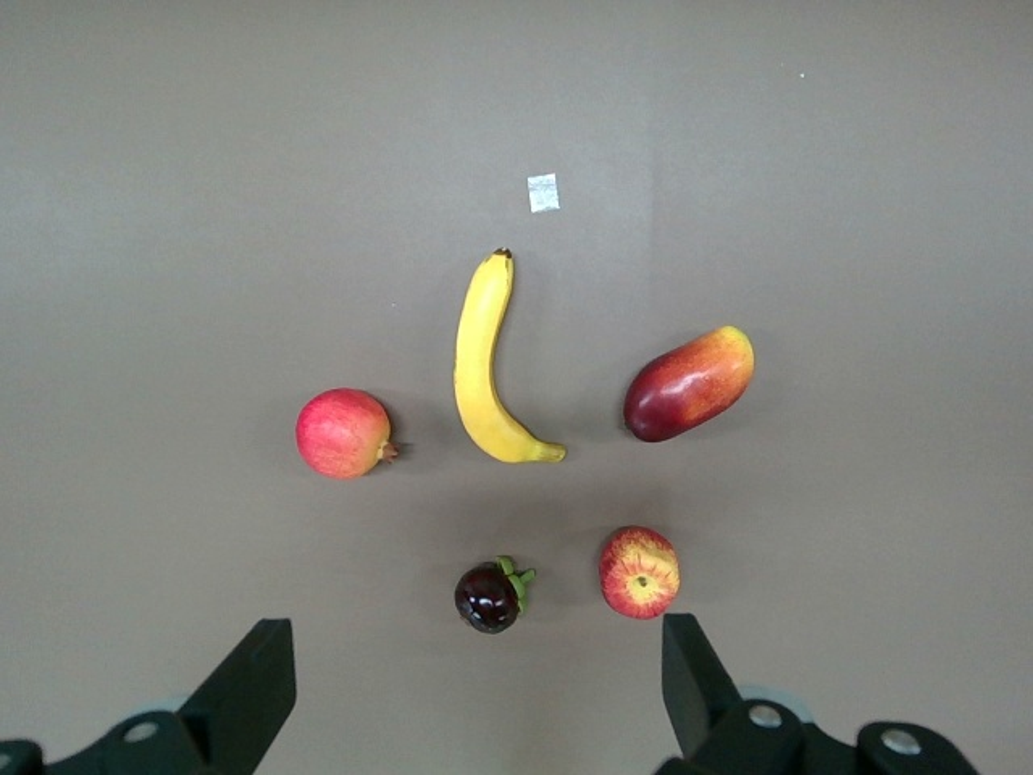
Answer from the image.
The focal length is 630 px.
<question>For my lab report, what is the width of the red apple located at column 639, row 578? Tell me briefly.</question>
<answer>About 63 millimeters, judging by the image.</answer>
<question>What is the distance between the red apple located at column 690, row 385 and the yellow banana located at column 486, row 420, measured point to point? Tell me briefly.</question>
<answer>approx 171 millimeters</answer>
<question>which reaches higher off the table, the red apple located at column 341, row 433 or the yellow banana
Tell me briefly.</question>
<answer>The red apple is taller.</answer>
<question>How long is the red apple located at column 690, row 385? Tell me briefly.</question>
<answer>Around 112 millimeters long.</answer>
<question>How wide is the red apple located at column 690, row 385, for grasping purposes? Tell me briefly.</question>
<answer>I'd estimate 61 millimeters.</answer>
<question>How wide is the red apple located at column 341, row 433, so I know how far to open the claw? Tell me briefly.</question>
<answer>Approximately 76 millimeters.</answer>
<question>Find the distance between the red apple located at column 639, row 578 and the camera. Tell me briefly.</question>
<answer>It's roughly 522 millimeters from the lens.</answer>
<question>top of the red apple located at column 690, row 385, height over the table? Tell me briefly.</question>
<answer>Its top is 58 millimeters up.</answer>
